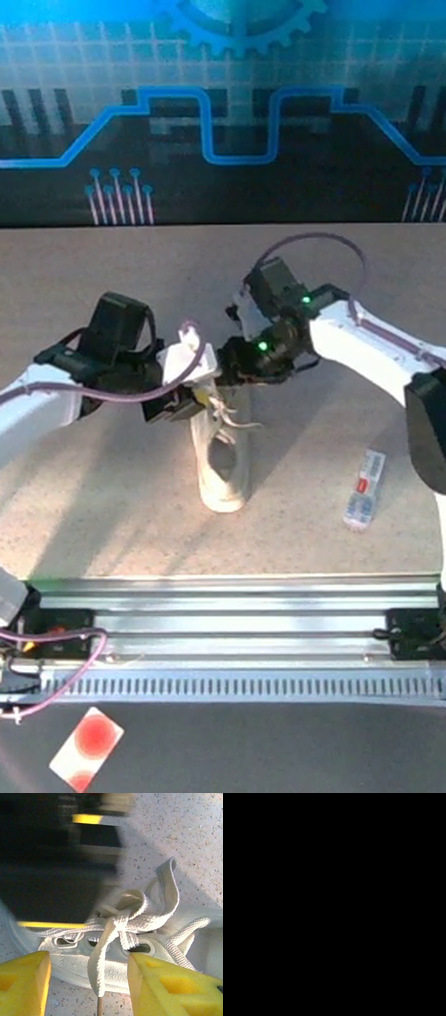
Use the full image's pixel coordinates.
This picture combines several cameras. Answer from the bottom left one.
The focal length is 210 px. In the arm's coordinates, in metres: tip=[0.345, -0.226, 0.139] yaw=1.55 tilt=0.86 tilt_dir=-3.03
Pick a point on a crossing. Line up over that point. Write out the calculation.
Crossing: at (120, 921)
Going straight down, the gripper lands at: (101, 966)
Offset right in the image ~ 0.014 m
Offset up in the image ~ 0.026 m
Image right, in the arm's axes = (cos(yaw), sin(yaw)) = (cos(1.55), sin(1.55)) = (0.021, 1.000)
Image up, in the arm's axes = (-sin(yaw), cos(yaw)) = (-1.000, 0.021)
Move = offset right * image right + offset up * image up = 0.014 * (0.021, 1.000) + 0.026 * (-1.000, 0.021) = (-0.026, 0.015) m
Target = tip + move = (0.345, -0.226) + (-0.026, 0.015) = (0.319, -0.211) m
Distance to move = sqrt((-0.026)**2 + 0.015**2) = 0.030 m
Already lined up (within 0.02 m)? 0.030 >= 0.02, so no
